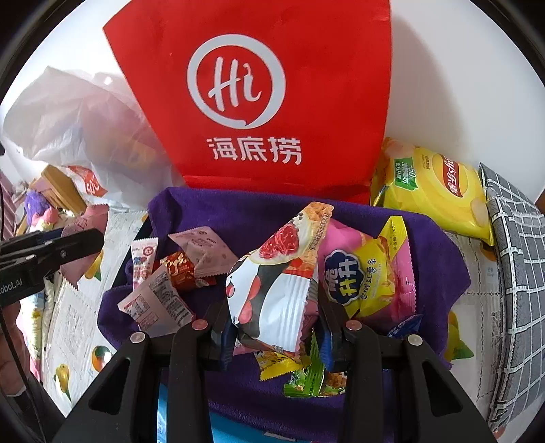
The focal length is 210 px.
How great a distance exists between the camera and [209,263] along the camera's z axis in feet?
0.627

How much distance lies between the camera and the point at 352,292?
0.132 meters

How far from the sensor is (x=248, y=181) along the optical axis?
217 millimetres

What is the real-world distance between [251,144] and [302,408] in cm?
23.1

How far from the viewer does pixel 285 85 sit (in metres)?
0.118

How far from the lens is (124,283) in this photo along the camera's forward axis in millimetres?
196

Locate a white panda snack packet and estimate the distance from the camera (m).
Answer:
(273,289), 0.074 m

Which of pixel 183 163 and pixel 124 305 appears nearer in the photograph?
pixel 124 305

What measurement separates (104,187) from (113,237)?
0.328 feet

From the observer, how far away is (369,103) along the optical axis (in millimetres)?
111

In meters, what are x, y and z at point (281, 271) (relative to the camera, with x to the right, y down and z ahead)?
(0.002, 0.015, 0.076)

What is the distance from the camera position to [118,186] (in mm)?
226

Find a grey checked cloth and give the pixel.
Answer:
(518,272)

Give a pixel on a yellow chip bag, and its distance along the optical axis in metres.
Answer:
[433,187], 0.180 metres

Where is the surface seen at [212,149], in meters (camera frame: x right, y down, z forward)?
(-0.065, -0.083, 0.193)

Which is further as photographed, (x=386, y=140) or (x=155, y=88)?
(x=386, y=140)

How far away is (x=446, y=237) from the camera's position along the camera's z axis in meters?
0.156

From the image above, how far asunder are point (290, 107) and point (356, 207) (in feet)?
0.358

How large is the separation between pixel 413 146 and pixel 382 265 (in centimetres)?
18.6

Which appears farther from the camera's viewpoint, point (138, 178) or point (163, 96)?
point (138, 178)
